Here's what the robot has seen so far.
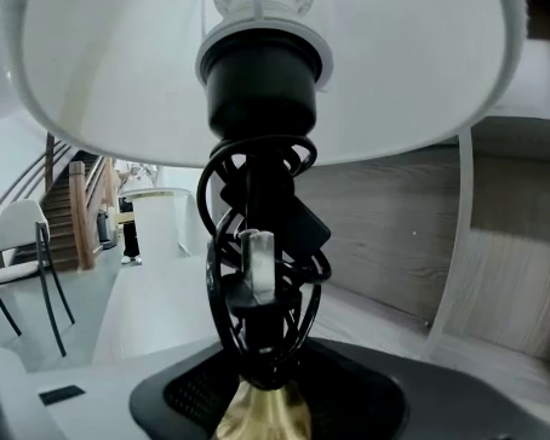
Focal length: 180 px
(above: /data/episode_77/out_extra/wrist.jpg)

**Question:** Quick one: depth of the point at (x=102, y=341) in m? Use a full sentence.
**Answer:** Relative to the camera, the point at (x=102, y=341) sits at a depth of 0.160 m.

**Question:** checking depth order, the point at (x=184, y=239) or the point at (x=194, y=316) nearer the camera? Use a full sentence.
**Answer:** In the depth comparison of the point at (x=184, y=239) and the point at (x=194, y=316), the closer one is the point at (x=194, y=316).

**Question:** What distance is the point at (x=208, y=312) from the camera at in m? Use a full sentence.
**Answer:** The point at (x=208, y=312) lies at roughly 0.270 m from the camera.

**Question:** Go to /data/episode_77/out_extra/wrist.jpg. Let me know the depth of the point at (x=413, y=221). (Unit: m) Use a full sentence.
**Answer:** From where the picture was taken, the point at (x=413, y=221) is about 0.260 m away.

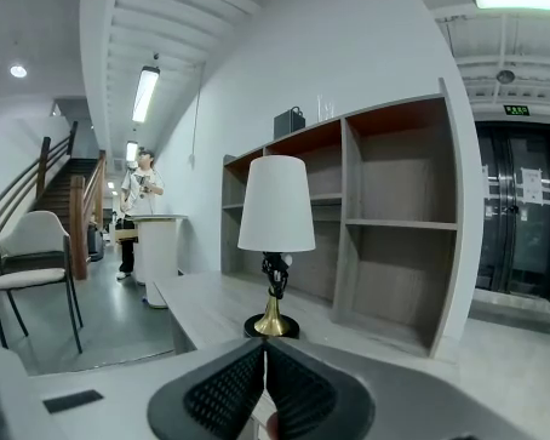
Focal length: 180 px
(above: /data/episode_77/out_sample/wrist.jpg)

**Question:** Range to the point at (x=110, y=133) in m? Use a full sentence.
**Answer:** The photo places the point at (x=110, y=133) at a depth of 2.829 m.

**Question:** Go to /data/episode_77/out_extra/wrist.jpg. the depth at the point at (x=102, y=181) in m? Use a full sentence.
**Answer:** The distance between the lens and the point at (x=102, y=181) is 2.463 m.

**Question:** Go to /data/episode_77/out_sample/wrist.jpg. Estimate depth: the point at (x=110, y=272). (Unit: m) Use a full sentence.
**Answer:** The distance between the lens and the point at (x=110, y=272) is 1.940 m.

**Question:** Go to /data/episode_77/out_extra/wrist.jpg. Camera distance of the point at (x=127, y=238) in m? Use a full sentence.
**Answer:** The point at (x=127, y=238) lies at roughly 1.570 m from the camera.

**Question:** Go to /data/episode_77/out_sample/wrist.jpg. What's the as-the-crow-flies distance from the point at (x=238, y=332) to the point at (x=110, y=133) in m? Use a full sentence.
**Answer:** The distance separating the point at (x=238, y=332) and the point at (x=110, y=133) is roughly 4.563 m.

